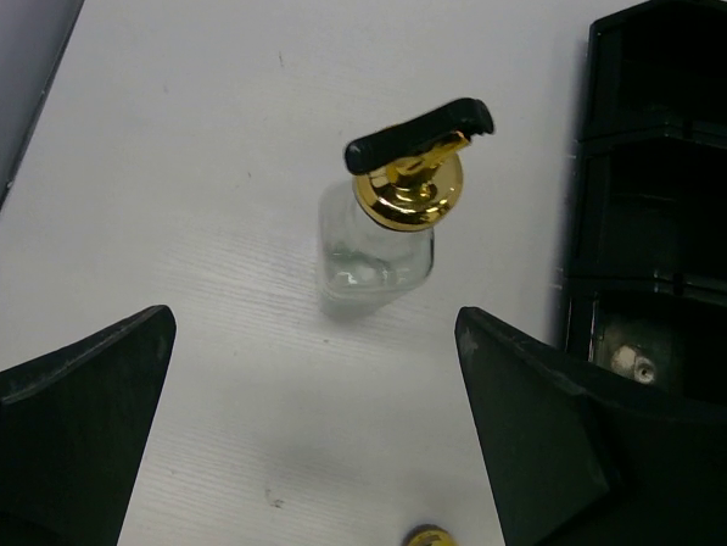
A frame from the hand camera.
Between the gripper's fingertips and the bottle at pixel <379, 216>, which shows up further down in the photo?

The gripper's fingertips.

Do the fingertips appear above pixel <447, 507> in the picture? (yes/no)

Yes.

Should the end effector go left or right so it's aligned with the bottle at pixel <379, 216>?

Right.

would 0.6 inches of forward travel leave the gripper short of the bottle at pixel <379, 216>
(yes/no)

Yes.

